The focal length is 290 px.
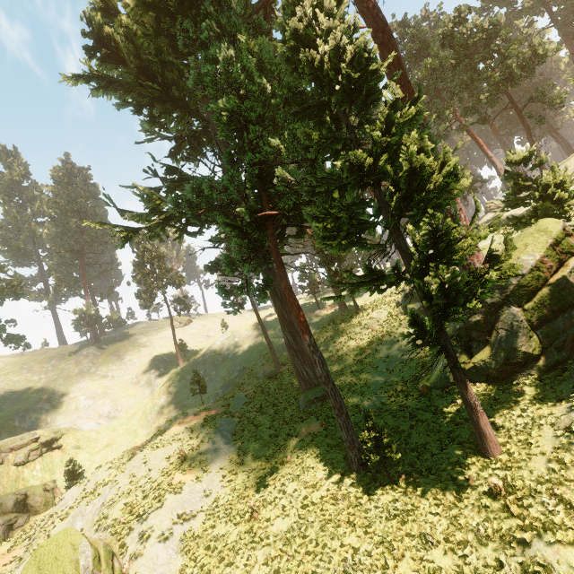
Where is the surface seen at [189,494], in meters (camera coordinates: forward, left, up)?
(17.03, 5.77, -12.32)

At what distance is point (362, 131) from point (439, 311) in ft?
29.5

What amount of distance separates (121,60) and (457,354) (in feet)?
108

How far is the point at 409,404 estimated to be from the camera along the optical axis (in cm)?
1836

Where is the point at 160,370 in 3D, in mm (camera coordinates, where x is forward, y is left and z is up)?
(49875, 21898, -14573)

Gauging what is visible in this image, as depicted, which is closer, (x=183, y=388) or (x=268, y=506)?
(x=268, y=506)

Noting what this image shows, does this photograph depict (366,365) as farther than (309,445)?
Yes

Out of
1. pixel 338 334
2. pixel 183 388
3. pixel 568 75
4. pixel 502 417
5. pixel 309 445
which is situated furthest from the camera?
pixel 568 75

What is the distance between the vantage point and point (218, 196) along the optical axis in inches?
685

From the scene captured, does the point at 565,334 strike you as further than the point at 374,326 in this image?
No

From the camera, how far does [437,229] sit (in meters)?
10.0

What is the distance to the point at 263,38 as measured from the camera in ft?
60.9

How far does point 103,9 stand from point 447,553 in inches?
1575

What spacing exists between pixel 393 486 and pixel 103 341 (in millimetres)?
74748

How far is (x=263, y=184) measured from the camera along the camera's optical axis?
60.1 feet

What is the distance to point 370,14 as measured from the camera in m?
17.8

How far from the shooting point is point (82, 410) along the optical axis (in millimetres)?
43594

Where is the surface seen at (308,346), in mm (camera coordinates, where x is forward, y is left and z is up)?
(16234, -1243, -3374)

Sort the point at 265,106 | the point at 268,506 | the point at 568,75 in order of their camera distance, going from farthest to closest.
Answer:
the point at 568,75 → the point at 265,106 → the point at 268,506

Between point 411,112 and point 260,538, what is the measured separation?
774 inches

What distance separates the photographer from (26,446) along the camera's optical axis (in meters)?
32.3

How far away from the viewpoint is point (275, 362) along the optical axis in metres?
34.0

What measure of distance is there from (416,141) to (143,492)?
2471 cm
